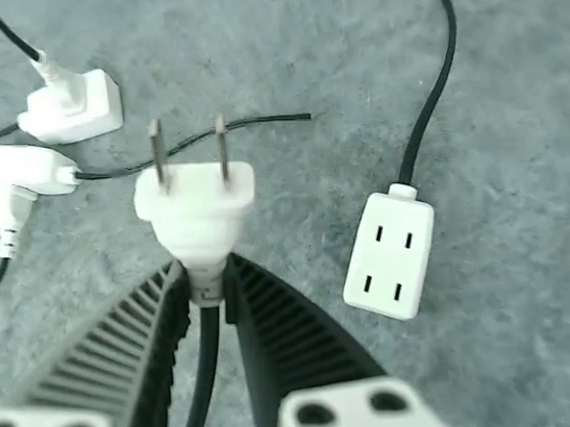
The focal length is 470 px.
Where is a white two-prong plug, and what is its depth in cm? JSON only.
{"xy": [195, 203], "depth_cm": 9.4}
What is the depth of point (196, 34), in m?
0.275
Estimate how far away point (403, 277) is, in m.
0.192
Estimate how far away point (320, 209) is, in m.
0.227
